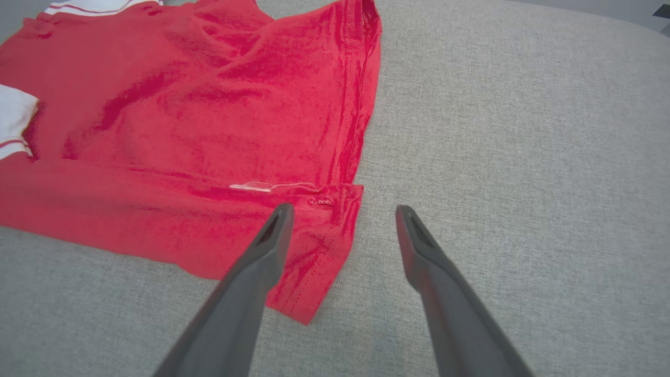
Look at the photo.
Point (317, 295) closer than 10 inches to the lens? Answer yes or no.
yes

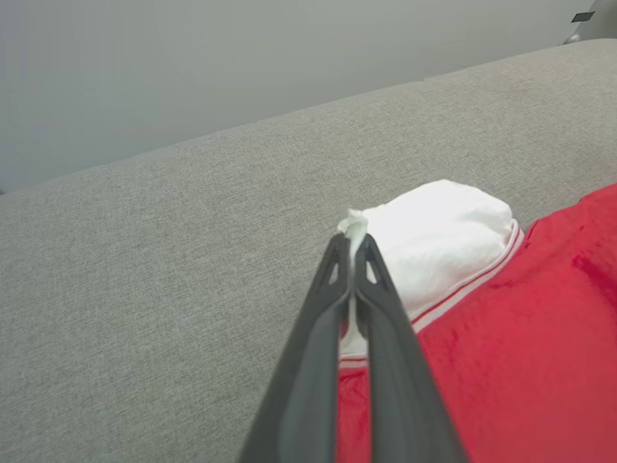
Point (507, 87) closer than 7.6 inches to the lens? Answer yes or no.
no

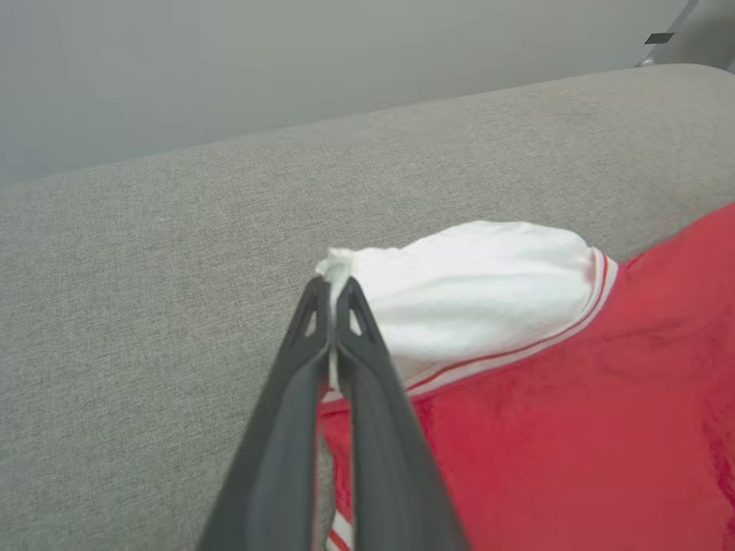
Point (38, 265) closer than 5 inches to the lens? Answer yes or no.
no

